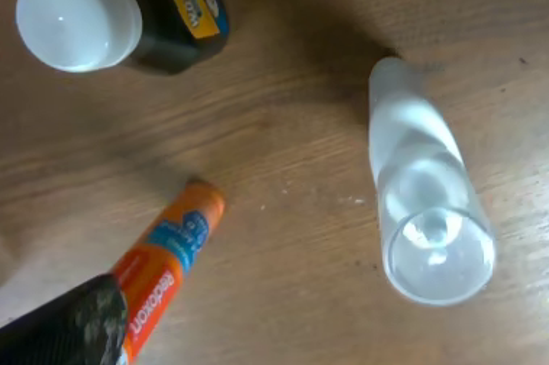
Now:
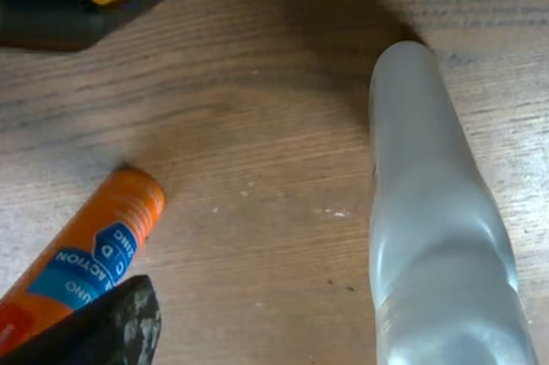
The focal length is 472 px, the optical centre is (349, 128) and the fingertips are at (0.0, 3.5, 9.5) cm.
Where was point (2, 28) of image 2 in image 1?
[150, 50]
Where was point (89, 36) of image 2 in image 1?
[186, 62]
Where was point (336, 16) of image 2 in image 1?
[340, 47]
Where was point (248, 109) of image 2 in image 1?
[283, 123]
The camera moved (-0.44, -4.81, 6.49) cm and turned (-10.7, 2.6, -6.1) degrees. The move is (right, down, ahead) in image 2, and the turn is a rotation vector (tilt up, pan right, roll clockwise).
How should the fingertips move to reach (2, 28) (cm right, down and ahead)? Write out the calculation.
Match in image 1: (150, 50)
Lens distortion: small
With the camera's turn undone = (150, 50) rotated by (10.7, -2.6, 6.1) degrees = (127, -71)
Disparity in x = 127 - 2 = 125 px
Pixels from centre = 127 - 349 = -222 px
Depth = (focal length · move right - pixels from centre · move ahead) / disparity = (472 · (-0.44) - (-222) · 6.49) / 125 = (-207.68 - (-1440.78)) / 125 = 1233.1 / 125 = 9.9 cm
Right of the camera = (x - centre x) · depth / focal length = (2 - 349) · 9.9 / 472 = -7.3 cm
Down from the camera = (y - centre y) · depth / focal length = (28 - 128) · 9.9 / 472 = -2.1 cm
From the fingertips = (right, down, depth) - fingertips = (-7.3, -2.1, 9.9) - (0.0, 3.5, 9.5) = (-7.3, -5.6, 0.4) cm
Between the fingers? no
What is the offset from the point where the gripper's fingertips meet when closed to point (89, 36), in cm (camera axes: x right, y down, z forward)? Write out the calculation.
Match in image 1: (186, 62)
Lens distortion: small
With the camera's turn undone = (186, 62) rotated by (10.7, -2.6, 6.1) degrees = (166, -53)
Disparity in y = -53 - 36 = -89 px
Pixels from centre = -53 - 128 = -181 px
Depth = (focal length · move down - pixels from centre · move ahead) / disparity = (472 · (-4.81) - (-181) · 6.49) / (-89) = (-2270.32 - (-1174.69)) / (-89) = -1095.63 / (-89) = 12.3 cm
Right of the camera = (x - centre x) · depth / focal length = (89 - 349) · 12.3 / 472 = -6.8 cm
Down from the camera = (y - centre y) · depth / focal length = (36 - 128) · 12.3 / 472 = -2.4 cm
From the fingertips = (right, down, depth) - fingertips = (-6.8, -2.4, 12.3) - (0.0, 3.5, 9.5) = (-6.8, -5.9, 2.8) cm
Between the fingers? no
